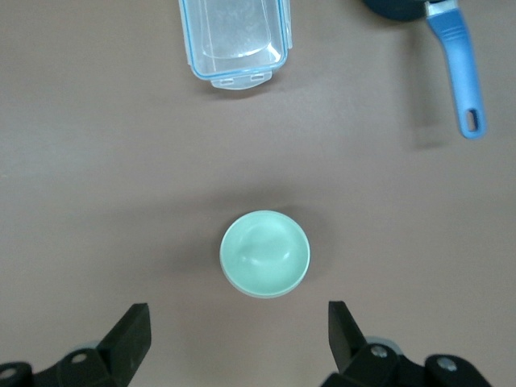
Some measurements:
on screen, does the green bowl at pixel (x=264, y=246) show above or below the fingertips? Above
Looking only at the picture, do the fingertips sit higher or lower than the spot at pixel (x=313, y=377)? Higher
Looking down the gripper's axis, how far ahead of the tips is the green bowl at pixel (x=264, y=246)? 34.3 cm
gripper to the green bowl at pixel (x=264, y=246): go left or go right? Right
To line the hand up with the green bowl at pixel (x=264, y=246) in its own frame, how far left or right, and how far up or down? 2.1 cm right and 6.5 cm down
